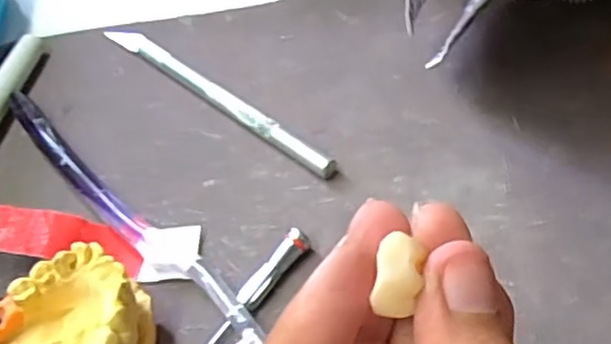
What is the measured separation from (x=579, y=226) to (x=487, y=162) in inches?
1.54

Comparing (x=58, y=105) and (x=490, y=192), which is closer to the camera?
(x=490, y=192)

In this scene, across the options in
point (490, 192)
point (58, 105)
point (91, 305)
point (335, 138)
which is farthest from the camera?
point (58, 105)

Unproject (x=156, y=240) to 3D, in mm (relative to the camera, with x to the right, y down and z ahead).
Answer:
(-50, 23, 227)

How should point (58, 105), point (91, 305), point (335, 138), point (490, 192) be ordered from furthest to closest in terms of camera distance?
point (58, 105), point (335, 138), point (490, 192), point (91, 305)

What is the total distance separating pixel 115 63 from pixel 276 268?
0.454 ft

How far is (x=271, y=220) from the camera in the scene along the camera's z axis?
0.237 meters

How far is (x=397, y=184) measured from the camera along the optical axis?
24.1 cm

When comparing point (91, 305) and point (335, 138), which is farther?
point (335, 138)

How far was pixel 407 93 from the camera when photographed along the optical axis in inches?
10.56

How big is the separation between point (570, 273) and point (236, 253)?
0.110 meters

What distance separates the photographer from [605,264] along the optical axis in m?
0.211

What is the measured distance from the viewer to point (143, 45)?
29.8 cm

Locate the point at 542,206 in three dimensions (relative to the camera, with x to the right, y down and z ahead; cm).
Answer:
(8.2, 1.2, 22.6)

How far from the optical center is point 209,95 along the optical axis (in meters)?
0.273

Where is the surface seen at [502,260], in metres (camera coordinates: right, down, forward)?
(0.064, 0.029, 0.216)

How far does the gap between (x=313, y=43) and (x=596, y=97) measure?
12.1 cm

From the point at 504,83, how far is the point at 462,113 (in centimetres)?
2.4

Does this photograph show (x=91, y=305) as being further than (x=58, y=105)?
No

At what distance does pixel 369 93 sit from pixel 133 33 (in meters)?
0.115

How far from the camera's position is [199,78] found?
10.92 inches

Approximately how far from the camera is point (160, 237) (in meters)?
0.229

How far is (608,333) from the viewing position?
19.7cm
